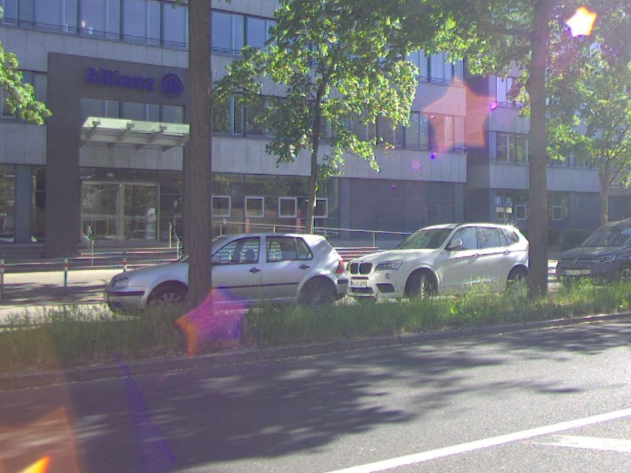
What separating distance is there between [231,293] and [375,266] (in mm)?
2957

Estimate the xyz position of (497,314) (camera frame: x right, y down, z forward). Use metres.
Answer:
(2.84, 1.17, 9.86)

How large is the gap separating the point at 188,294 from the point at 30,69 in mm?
22754

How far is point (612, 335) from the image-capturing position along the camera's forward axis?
8448 mm

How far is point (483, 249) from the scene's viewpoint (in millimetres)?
13277

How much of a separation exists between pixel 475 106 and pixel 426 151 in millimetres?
9396

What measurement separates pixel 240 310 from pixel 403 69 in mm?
15909

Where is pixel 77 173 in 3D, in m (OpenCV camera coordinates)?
(-10.20, -2.64, 28.41)

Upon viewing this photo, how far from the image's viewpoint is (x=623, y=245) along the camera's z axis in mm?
14935

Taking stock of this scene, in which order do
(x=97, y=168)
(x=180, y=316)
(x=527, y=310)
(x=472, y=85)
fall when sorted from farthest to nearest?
1. (x=472, y=85)
2. (x=97, y=168)
3. (x=527, y=310)
4. (x=180, y=316)

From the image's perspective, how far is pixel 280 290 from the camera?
10995mm

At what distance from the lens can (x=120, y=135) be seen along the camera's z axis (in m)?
25.7

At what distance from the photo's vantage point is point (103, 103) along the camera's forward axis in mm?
28744

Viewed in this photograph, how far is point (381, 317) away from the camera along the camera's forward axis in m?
9.18

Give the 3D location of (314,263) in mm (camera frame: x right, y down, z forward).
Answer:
(-4, 453, 11271)

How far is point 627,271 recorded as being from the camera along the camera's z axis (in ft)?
45.3

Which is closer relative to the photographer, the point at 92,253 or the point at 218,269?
the point at 218,269

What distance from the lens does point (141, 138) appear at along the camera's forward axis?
26.1 metres

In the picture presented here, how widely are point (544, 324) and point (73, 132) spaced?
20417mm

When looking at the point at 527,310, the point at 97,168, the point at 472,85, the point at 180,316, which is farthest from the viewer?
the point at 472,85

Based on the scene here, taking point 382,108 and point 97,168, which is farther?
point 97,168

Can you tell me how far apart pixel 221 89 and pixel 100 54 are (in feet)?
31.6

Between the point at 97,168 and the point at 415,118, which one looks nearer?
the point at 97,168
